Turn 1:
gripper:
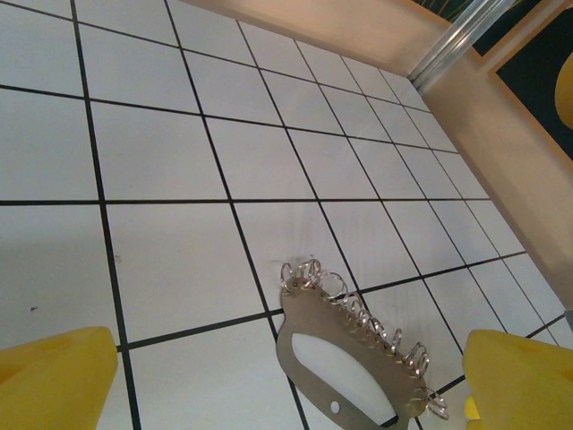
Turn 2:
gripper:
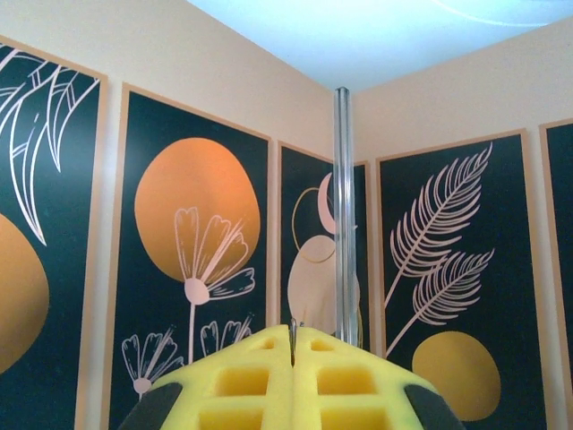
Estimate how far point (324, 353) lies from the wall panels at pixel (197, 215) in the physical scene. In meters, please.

The distance of the wall panels at pixel (197, 215) from point (324, 353) is about 0.568 meters.

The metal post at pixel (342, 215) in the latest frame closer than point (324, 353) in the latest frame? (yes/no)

no

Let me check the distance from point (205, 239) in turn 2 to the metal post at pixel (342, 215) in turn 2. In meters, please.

As the crow flies, point (205, 239) in turn 2 to the metal post at pixel (342, 215) in turn 2 is 0.431 meters.

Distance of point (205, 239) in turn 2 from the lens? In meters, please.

From where the picture was taken, point (205, 239) in turn 2 is about 0.629 meters away.

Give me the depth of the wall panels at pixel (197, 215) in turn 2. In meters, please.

The picture puts the wall panels at pixel (197, 215) in turn 2 at a depth of 0.619 meters.

